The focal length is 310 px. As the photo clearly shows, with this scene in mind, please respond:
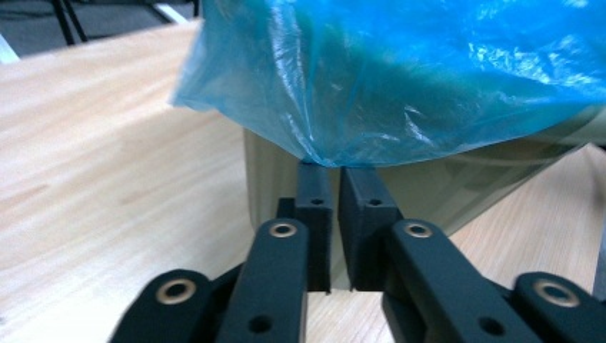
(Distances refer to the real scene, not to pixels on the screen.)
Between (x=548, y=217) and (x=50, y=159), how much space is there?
0.501 meters

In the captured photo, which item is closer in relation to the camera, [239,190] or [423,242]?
[423,242]

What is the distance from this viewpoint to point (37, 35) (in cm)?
137.8

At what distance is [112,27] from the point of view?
1467mm

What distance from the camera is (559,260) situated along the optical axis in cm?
30.1

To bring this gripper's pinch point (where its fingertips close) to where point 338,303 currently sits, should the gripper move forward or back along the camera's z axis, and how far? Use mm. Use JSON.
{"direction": "forward", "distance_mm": 124}

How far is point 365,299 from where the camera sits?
243 mm

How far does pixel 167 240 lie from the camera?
0.246m

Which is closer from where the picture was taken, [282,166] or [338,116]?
[338,116]

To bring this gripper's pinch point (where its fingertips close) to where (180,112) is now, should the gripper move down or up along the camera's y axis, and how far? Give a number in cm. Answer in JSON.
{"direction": "up", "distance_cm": 7.4}

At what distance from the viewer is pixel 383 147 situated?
98 millimetres

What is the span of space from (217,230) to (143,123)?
0.151 m

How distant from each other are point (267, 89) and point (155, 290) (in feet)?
0.236

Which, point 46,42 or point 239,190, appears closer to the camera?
point 239,190

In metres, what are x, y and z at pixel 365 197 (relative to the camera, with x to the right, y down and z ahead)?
(0.016, 0.007, 0.081)

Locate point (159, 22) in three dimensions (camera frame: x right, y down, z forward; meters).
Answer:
(-0.736, -0.767, 1.578)

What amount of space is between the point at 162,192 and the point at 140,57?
0.723 ft

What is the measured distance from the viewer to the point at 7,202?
9.55 inches

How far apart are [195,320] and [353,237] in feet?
0.146

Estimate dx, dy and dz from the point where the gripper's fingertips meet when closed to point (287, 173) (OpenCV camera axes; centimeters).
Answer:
(-1.8, -0.7, 5.2)

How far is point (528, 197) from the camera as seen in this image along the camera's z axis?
35.1 cm

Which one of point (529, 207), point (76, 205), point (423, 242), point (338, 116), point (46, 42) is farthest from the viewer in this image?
point (46, 42)

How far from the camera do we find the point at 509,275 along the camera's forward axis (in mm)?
281

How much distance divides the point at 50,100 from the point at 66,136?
6.1cm

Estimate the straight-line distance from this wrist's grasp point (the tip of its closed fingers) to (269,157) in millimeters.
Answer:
67

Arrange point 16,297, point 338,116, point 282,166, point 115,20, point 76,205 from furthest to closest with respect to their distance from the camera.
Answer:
point 115,20, point 76,205, point 16,297, point 282,166, point 338,116

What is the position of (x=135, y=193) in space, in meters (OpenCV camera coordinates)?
(-0.145, 0.019, 0.267)
